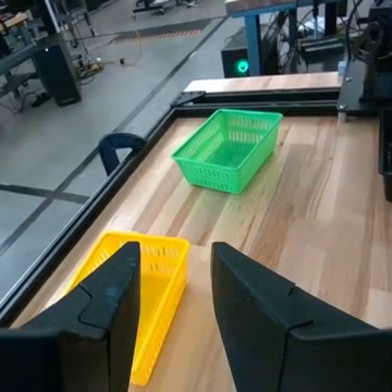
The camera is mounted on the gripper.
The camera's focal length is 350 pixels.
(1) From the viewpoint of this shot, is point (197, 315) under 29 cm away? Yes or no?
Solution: No.
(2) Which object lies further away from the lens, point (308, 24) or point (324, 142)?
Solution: Point (308, 24).
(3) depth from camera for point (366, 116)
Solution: 60.3 cm.
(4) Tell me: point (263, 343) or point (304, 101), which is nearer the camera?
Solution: Point (263, 343).
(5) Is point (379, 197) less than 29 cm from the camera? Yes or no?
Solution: No.
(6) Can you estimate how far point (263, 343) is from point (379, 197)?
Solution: 44.7 cm.
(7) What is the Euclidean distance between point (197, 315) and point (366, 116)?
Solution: 43.3 cm.
